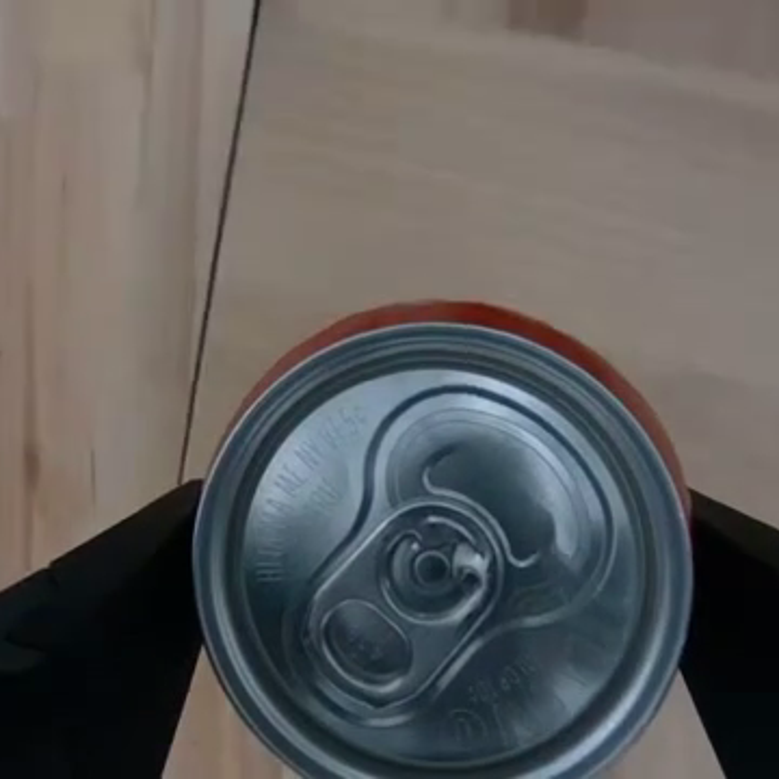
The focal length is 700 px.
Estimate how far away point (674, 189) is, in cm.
22.2
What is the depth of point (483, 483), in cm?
8.0
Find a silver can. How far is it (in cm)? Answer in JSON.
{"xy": [442, 539], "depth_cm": 8.1}
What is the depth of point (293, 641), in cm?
8.2
